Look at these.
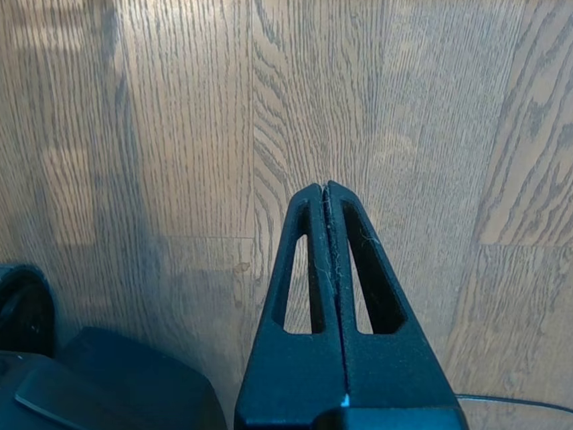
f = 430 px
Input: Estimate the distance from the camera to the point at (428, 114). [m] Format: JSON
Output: {"value_m": 0.431}
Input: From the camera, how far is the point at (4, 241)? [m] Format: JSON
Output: {"value_m": 0.512}
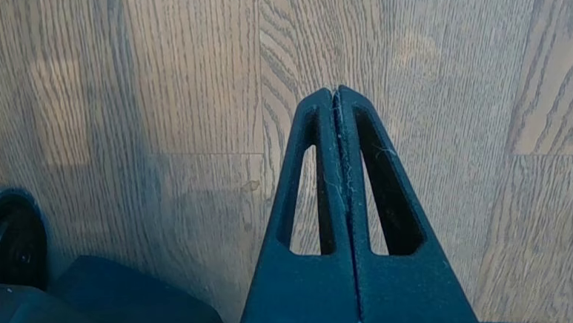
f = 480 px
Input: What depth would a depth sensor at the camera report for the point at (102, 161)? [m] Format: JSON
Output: {"value_m": 0.516}
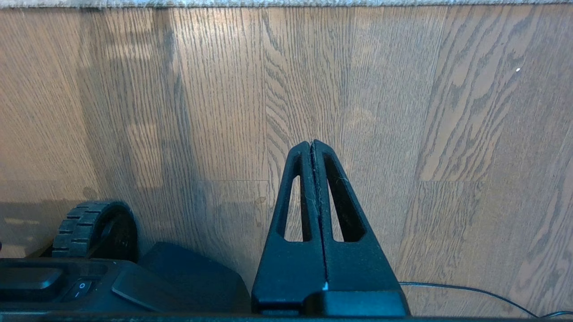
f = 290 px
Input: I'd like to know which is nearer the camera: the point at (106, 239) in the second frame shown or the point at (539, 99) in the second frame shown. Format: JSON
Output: {"value": "point at (539, 99) in the second frame shown"}
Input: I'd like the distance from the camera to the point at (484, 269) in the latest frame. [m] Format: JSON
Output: {"value_m": 0.561}
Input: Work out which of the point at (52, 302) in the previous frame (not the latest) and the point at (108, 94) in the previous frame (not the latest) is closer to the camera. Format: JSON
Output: {"value": "point at (52, 302) in the previous frame (not the latest)"}
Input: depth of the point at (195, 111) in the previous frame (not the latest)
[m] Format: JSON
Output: {"value_m": 0.481}
